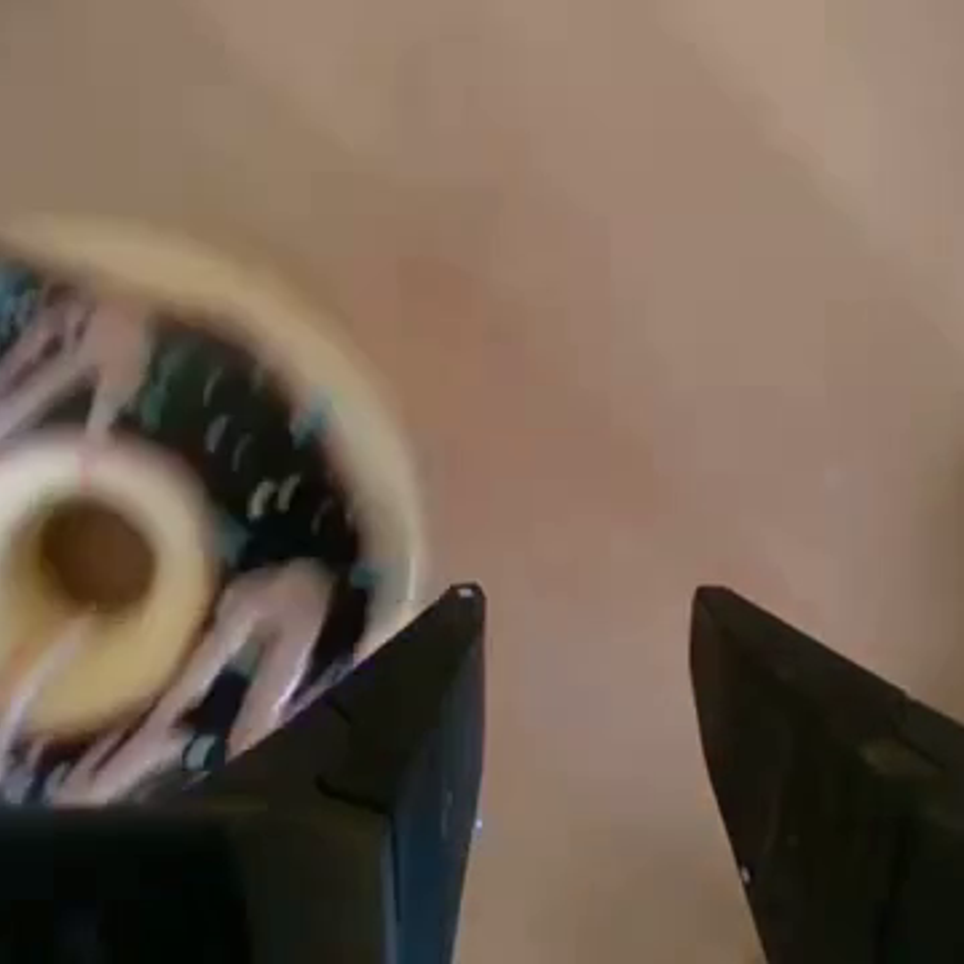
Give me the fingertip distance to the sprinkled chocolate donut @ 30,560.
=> roughly 6.9cm
